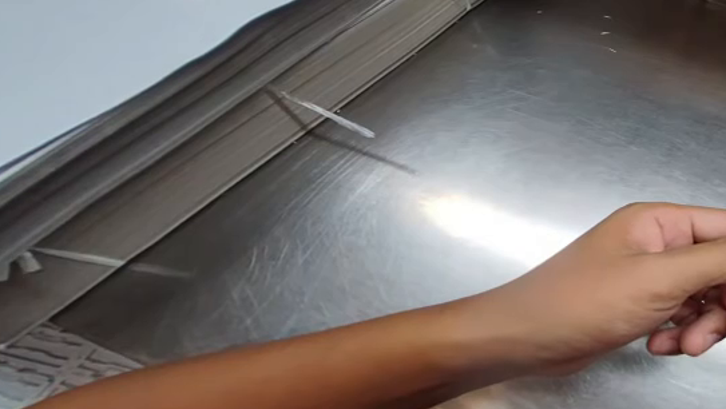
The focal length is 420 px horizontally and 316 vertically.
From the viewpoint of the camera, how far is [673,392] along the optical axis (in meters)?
0.19

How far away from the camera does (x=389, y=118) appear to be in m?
0.38

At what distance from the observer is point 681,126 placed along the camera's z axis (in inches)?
10.49

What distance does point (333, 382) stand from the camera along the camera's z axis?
0.20 m

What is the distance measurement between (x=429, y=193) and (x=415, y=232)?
38mm

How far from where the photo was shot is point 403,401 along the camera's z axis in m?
0.20

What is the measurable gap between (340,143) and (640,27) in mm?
278

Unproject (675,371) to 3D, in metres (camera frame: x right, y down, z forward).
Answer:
(0.154, 0.131, 0.198)

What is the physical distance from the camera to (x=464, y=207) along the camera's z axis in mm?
309

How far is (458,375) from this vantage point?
17.6cm

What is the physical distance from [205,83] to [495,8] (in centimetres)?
24.7

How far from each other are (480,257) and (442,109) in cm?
16.4

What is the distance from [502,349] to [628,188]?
0.581 ft

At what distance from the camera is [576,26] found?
0.36 metres

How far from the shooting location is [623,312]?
4.97 inches

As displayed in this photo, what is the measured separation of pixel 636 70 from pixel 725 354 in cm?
29.9

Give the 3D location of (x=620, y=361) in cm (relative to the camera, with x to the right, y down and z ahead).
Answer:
(12.7, 12.3, 21.7)

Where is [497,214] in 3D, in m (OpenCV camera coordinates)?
(0.074, 0.008, 0.295)
